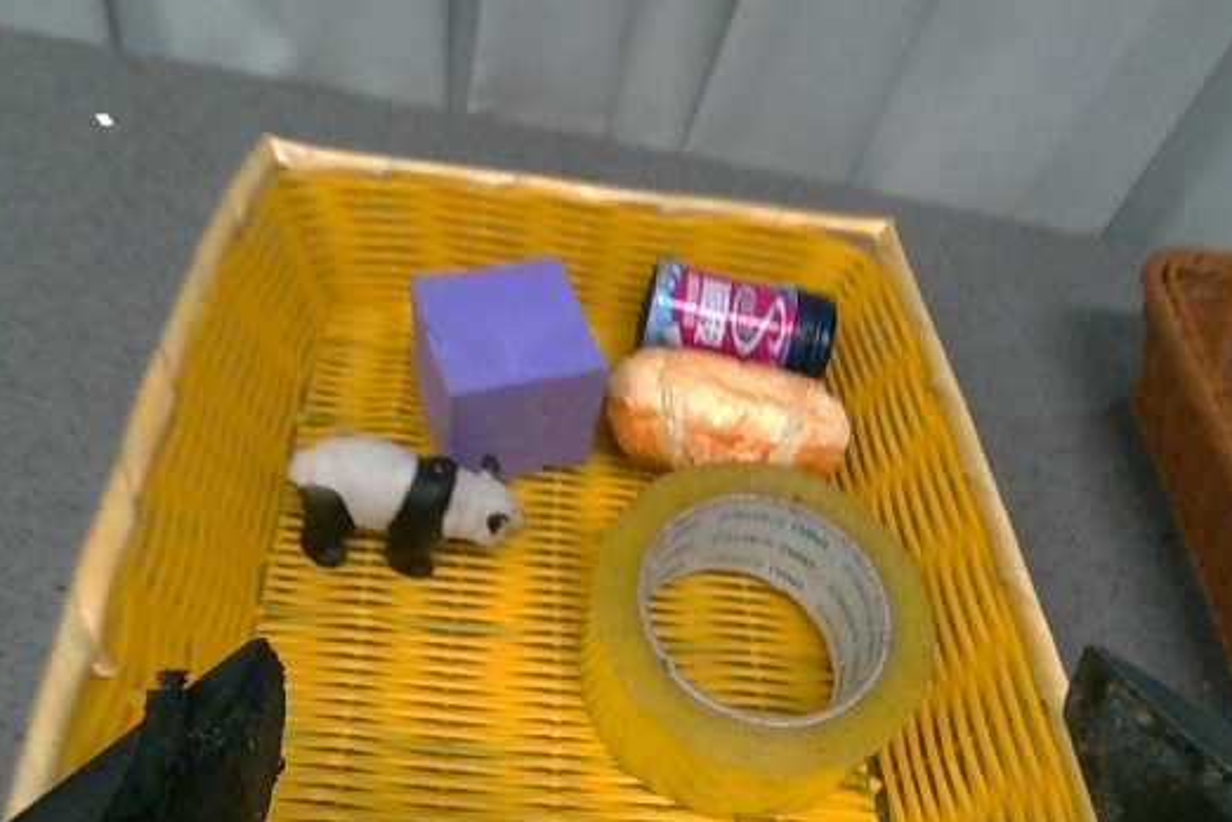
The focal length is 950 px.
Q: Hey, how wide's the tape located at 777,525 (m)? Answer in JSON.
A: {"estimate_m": 0.105}
